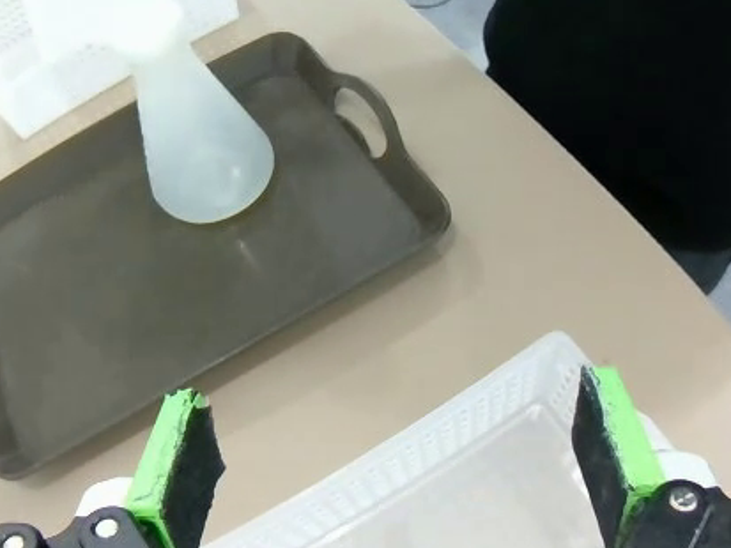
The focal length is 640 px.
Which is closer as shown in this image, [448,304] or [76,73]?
[448,304]

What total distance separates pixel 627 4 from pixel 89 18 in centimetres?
54.4

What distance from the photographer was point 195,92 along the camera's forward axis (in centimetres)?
41.3

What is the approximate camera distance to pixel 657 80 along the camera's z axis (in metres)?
0.443

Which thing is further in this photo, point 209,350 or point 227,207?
point 227,207

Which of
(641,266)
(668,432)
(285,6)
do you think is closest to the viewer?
(668,432)

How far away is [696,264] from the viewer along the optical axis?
57.7cm

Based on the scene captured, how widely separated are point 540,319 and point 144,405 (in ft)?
0.920

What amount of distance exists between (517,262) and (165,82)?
276mm

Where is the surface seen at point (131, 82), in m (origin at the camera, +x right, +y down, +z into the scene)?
(-0.243, -0.196, 0.613)

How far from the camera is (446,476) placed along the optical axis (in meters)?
0.387

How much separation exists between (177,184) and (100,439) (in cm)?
19.6

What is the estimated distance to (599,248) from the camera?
0.453 m

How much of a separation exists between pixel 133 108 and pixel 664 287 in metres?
0.475

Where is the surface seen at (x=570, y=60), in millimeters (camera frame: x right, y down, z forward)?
(174, -180, 504)

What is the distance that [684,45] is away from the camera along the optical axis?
404mm

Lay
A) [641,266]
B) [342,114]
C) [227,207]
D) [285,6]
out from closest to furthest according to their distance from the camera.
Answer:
[641,266] → [227,207] → [342,114] → [285,6]

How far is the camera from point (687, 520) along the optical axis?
0.081 meters

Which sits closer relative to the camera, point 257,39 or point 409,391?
point 409,391

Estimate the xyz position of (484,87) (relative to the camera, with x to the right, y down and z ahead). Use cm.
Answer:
(10.5, -16.6, 54.6)

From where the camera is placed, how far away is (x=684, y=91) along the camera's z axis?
1.414ft

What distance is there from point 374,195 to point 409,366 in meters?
0.143

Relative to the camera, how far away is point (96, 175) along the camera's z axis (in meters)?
0.547
